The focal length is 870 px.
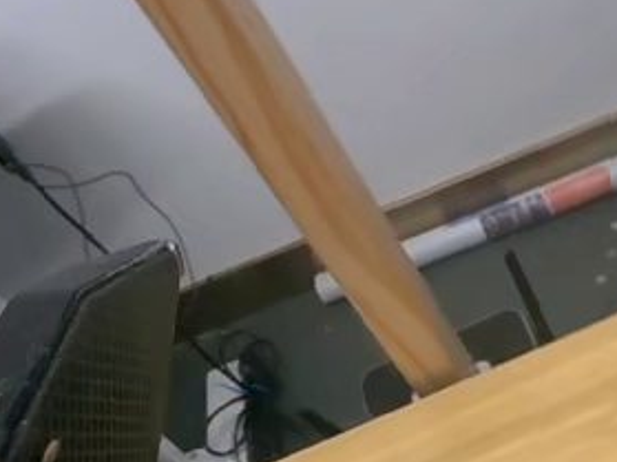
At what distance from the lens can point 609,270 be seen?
1102 millimetres

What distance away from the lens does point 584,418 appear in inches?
11.72

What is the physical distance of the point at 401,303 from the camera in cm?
31.4

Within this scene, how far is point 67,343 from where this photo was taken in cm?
8.0

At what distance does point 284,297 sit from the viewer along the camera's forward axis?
4.389ft

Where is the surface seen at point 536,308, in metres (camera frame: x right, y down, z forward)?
(0.297, 0.099, 1.100)

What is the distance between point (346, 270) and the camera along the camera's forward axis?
303 millimetres

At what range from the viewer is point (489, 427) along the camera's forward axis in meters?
0.313

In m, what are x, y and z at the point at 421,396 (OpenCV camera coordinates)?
(0.046, 0.065, 0.343)

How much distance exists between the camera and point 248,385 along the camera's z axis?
120.7cm

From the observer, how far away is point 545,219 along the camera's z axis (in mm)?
1200
